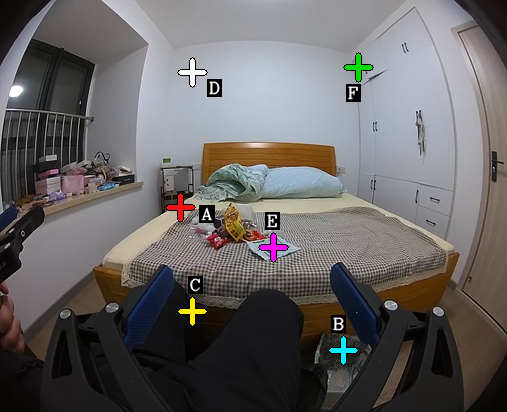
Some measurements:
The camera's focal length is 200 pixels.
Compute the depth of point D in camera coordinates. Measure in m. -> 2.21 m
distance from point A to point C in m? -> 1.07 m
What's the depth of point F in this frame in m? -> 2.03 m
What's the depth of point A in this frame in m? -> 1.50 m
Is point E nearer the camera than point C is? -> nope
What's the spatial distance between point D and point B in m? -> 3.29 m
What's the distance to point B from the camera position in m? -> 0.60 m
